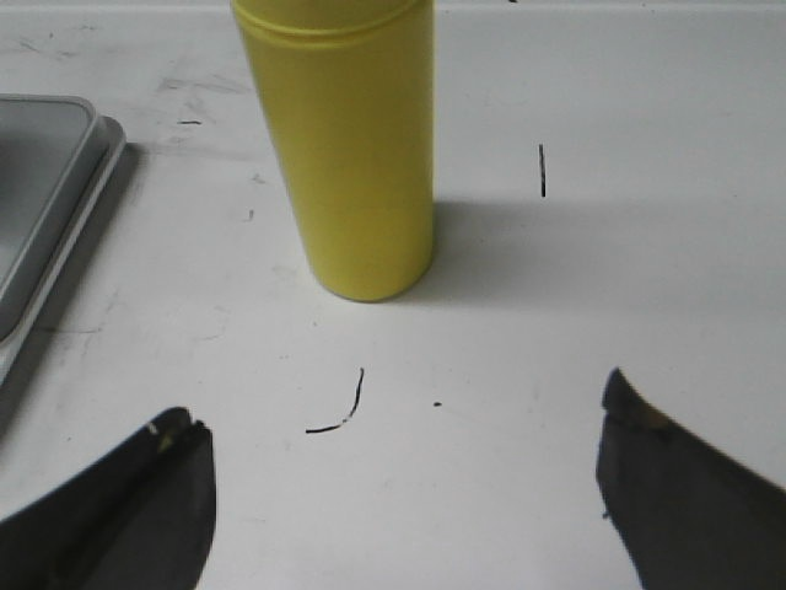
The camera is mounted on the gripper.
- the cup @ (x=342, y=68) approach-axis distance ahead of gripper: 91 mm.
- the cup @ (x=342, y=68) side relative to gripper (left/right): Left.
